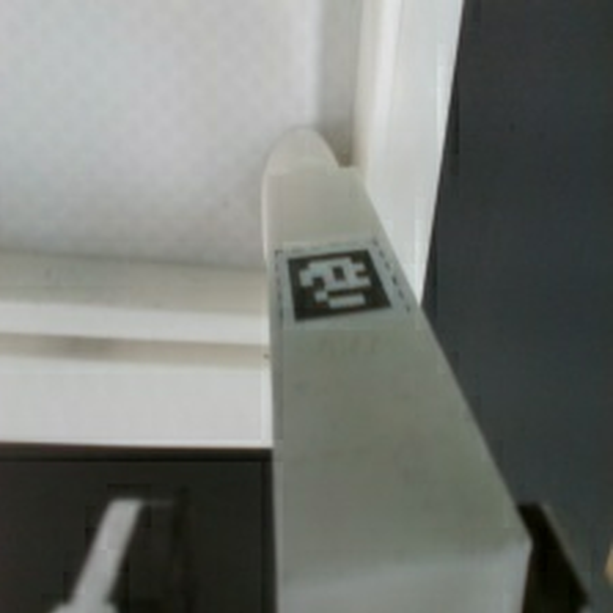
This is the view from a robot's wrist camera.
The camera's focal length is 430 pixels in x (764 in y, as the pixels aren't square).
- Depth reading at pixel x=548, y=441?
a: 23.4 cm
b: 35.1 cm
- a
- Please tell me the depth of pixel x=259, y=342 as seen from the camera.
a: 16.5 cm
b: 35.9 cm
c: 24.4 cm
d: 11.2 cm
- a
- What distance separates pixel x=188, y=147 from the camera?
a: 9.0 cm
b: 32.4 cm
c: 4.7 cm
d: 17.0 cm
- d
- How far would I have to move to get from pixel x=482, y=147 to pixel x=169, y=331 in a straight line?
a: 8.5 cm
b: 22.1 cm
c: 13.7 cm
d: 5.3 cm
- c
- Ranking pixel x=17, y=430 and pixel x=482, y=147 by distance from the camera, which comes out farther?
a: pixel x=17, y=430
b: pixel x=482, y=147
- b
